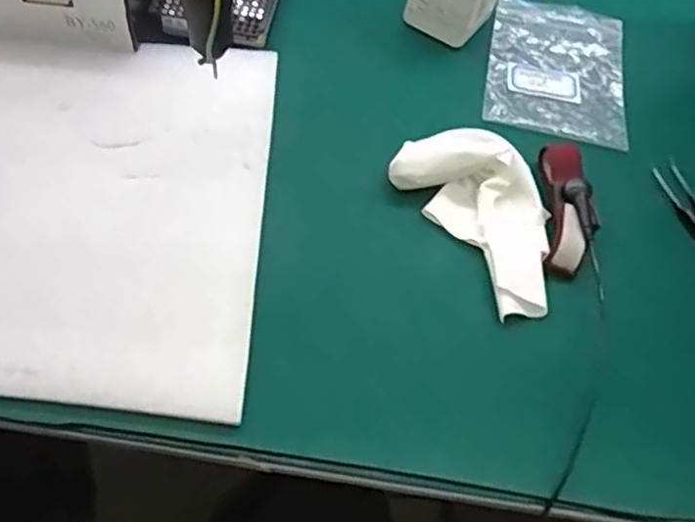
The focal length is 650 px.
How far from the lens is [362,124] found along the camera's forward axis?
448 millimetres

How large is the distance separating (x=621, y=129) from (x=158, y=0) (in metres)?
0.34

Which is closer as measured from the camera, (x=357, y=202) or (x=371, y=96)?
(x=357, y=202)

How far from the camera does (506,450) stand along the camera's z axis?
363mm

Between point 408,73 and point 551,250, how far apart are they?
0.17 metres

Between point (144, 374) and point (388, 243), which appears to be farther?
point (388, 243)

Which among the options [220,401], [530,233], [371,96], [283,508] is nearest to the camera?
[220,401]

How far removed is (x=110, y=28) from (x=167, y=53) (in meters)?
0.04

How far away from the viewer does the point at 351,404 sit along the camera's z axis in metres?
0.37

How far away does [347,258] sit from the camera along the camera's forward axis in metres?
0.41

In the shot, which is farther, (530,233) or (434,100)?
(434,100)

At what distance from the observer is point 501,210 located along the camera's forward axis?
416 millimetres

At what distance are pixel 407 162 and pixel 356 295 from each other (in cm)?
8.8

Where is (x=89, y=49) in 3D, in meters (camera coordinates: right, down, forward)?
(-0.188, -0.154, 0.438)

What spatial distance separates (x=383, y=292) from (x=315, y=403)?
3.11 inches

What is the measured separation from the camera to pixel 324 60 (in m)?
0.47

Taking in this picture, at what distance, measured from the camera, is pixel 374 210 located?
42.2 cm

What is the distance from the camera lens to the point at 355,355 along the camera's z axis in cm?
38.6

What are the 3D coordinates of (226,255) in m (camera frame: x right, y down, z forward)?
(-0.073, -0.003, 0.385)

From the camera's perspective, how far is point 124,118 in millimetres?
414

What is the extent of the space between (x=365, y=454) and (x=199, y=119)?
0.23 metres

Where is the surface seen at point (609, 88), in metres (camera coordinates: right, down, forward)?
(0.187, -0.127, 0.493)

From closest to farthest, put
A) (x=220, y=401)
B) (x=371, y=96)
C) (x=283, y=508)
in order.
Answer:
(x=220, y=401) → (x=371, y=96) → (x=283, y=508)
